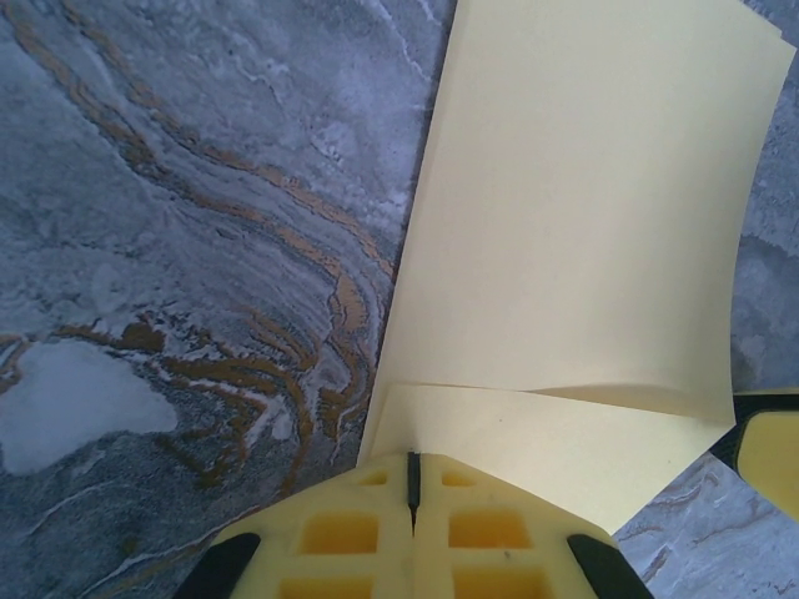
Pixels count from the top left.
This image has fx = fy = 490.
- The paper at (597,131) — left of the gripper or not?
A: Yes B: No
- B
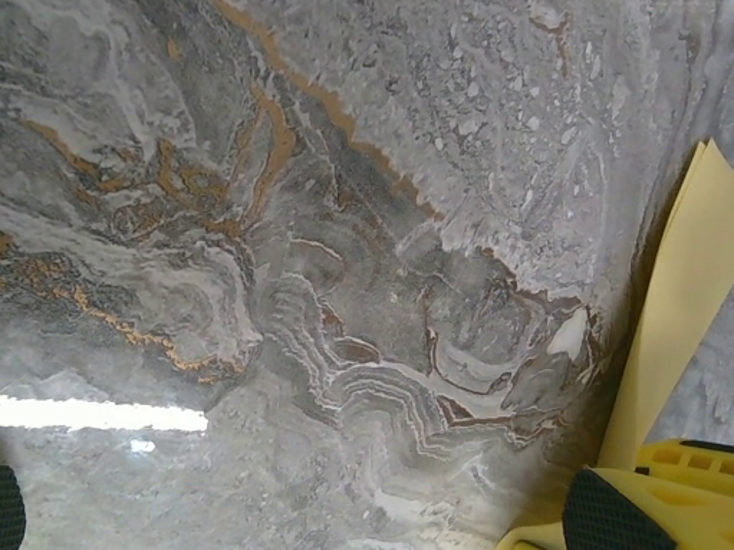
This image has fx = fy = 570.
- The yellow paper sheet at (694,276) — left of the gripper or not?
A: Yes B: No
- B
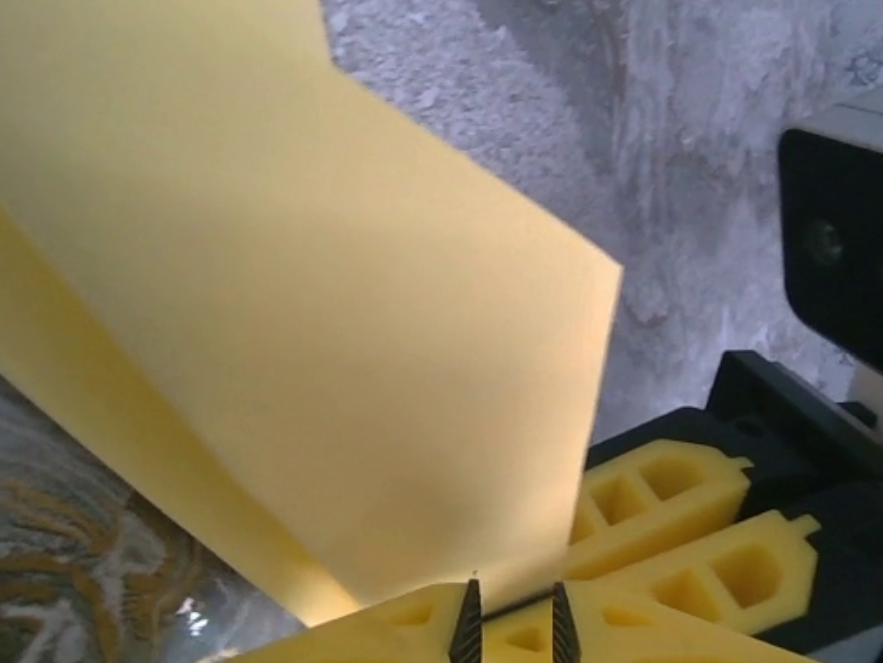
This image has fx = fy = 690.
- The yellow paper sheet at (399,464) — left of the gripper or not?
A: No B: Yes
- B
